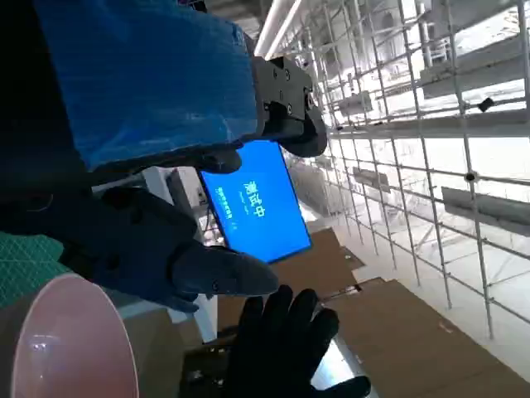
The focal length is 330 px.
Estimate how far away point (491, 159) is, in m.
2.80
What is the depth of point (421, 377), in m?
2.46
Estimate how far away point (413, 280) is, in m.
3.93
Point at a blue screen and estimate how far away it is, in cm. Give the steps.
Pixel: (252, 206)
Edges: (215, 217), (294, 191)
Apparent size = √((294 - 215)² + (217 - 191)²) = 83 px
Real size ≈ 35.2 cm
Depth = focal length × real size / apparent size = 330 × 35.2 / 83 = 140.0 cm
